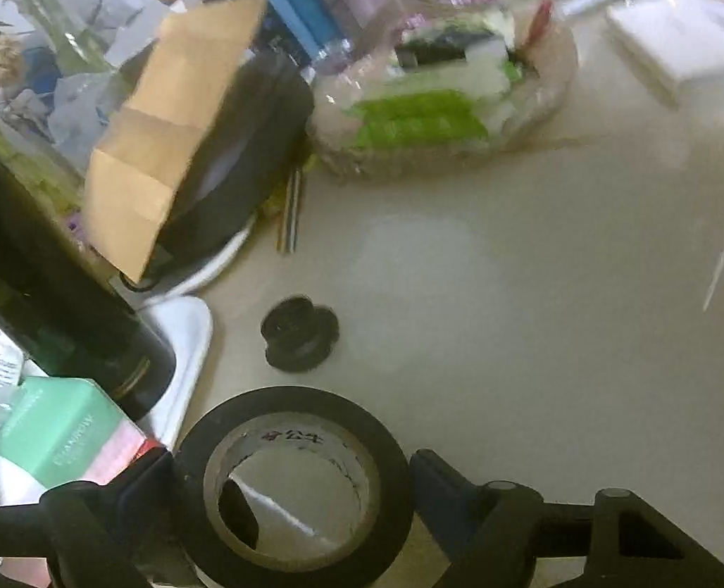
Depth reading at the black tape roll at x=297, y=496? 201 millimeters
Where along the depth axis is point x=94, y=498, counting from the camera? 93 millimeters
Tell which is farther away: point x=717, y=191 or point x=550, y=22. point x=550, y=22
